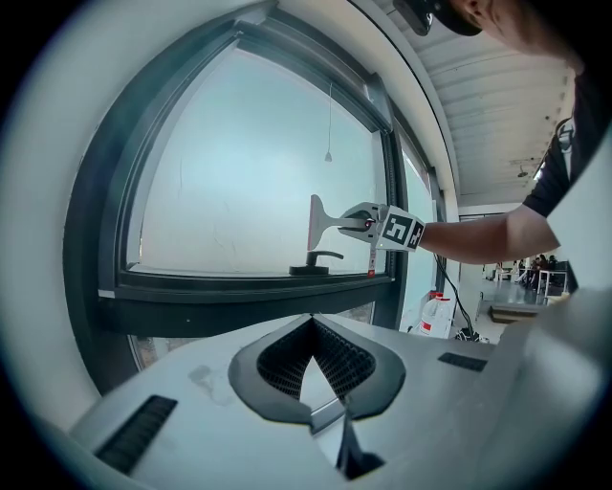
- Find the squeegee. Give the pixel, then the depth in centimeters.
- <320, 221>, 37.2 centimeters
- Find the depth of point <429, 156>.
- 145.3 centimeters.
